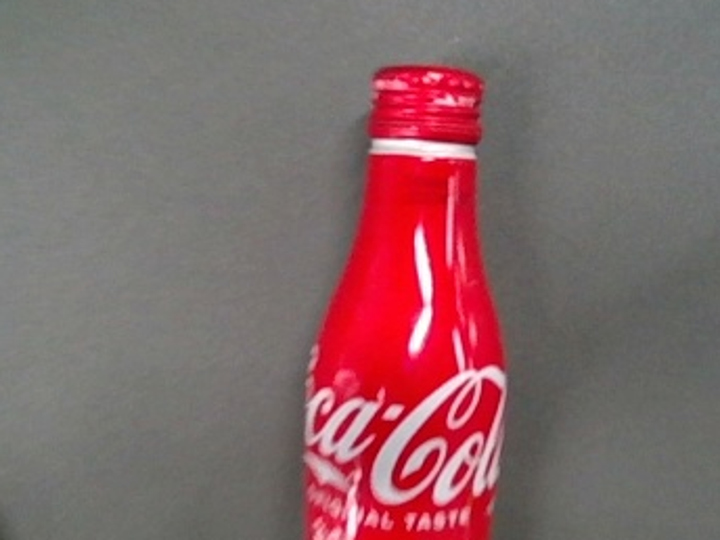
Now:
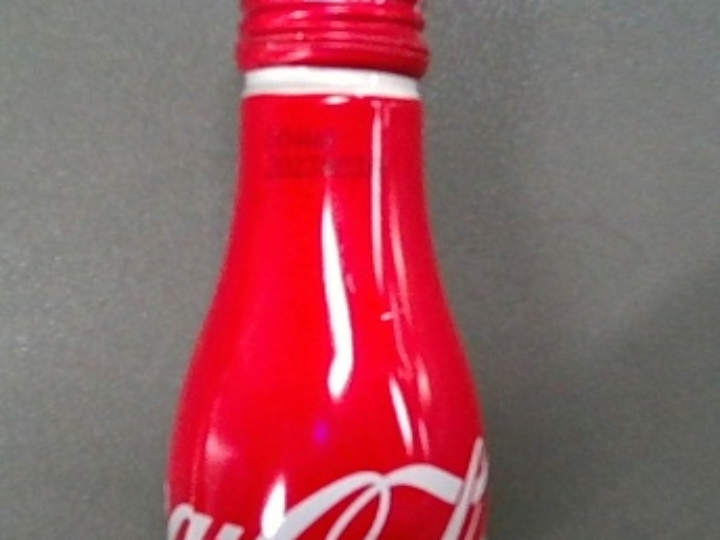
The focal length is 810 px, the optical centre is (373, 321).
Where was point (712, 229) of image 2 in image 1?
[617, 240]
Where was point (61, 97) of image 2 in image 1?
[201, 142]
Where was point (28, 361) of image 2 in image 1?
[169, 313]
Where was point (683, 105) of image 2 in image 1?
[599, 161]
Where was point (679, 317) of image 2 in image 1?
[594, 296]
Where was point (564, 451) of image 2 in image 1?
[518, 382]
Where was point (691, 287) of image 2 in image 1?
[603, 277]
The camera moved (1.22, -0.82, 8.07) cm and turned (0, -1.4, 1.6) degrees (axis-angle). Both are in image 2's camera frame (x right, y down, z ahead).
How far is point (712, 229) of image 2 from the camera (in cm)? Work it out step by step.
Same point in image 1: (617, 240)
Lens distortion: small
Corrected for the turn = (617, 240) rotated by (0, 1.4, -1.6) degrees = (636, 232)
Disparity in x = 636 - 712 = -76 px
Pixels from centre = 636 - 373 = 263 px
Depth = (focal length · move right - pixels from centre · move ahead) / disparity = (810 · 1.22 - 263 · 8.07) / (-76) = (988.2 - 2122.41) / (-76) = -1134.21 / (-76) = 14.9 cm
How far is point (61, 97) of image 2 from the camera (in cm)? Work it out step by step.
Same point in image 1: (201, 142)
Lens distortion: small
Corrected for the turn = (201, 142) rotated by (0, 1.4, -1.6) degrees = (217, 147)
Disparity in x = 217 - 61 = 156 px
Pixels from centre = 217 - 373 = -156 px
Depth = (focal length · move right - pixels from centre · move ahead) / disparity = (810 · 1.22 - (-156) · 8.07) / 156 = (988.2 - (-1258.92)) / 156 = 2247.12 / 156 = 14.4 cm
